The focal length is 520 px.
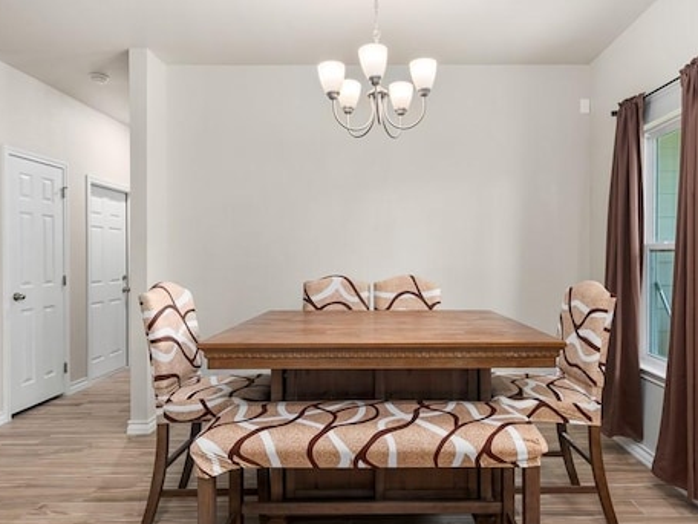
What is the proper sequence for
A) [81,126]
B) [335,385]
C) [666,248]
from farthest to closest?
[81,126], [666,248], [335,385]

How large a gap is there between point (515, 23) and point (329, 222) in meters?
1.83

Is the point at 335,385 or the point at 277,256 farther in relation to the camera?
the point at 277,256

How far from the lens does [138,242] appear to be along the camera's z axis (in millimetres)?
3662

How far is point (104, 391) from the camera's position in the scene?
15.7 ft

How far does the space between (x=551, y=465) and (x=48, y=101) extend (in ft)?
15.0

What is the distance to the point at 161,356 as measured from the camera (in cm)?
232

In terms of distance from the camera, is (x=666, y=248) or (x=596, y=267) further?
(x=596, y=267)

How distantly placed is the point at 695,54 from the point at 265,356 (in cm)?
240

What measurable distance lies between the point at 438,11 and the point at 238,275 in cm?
228

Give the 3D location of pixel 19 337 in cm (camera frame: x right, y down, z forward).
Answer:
(-244, 56, 413)

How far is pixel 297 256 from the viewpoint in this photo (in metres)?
3.94

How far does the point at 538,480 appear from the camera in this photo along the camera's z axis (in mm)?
1691

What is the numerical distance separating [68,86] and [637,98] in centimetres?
426

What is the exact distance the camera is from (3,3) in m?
3.05

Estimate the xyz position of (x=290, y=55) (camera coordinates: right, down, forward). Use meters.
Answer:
(-0.41, -1.45, 3.69)

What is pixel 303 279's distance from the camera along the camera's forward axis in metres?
3.92

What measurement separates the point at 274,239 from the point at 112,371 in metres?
2.65

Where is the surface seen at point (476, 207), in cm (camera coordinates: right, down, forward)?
(95, -40, 380)

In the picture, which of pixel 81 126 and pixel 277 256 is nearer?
pixel 277 256

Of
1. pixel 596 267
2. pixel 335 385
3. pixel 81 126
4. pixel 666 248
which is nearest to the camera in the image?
pixel 335 385

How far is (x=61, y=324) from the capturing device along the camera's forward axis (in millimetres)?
4642

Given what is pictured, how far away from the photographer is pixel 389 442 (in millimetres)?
1674
